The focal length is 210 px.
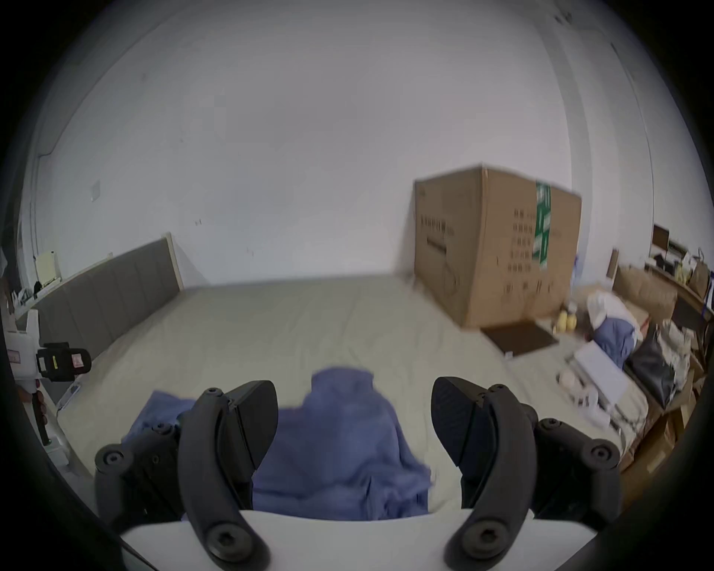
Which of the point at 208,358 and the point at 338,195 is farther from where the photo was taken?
the point at 338,195

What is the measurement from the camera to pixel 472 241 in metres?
0.554

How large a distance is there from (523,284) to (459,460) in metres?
0.722

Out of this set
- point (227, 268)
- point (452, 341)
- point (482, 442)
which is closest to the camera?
point (482, 442)

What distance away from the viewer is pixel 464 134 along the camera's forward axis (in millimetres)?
888

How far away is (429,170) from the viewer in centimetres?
98.1

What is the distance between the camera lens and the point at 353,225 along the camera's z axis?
1080 millimetres

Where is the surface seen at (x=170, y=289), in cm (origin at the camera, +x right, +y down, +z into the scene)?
(-116.2, 2.2, 97.7)

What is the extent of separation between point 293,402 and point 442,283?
2.202ft

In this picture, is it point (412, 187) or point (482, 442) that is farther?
point (412, 187)

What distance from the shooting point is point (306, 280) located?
43.49 inches

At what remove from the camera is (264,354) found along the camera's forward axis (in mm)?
553

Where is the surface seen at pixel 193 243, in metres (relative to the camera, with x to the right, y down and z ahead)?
(-1.011, -0.263, 1.036)

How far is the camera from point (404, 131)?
893 millimetres

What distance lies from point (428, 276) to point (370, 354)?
0.551m

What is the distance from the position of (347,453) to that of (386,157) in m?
1.167

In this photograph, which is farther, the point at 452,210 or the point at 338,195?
the point at 338,195

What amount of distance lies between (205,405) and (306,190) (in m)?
1.097

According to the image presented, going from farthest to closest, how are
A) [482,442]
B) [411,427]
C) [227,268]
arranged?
[227,268] > [411,427] > [482,442]

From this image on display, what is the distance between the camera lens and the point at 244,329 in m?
0.672

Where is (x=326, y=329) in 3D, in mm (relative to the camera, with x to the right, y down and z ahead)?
(-100, 140, 673)

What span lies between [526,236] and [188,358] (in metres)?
1.128

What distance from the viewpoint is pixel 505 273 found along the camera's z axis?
0.552 meters
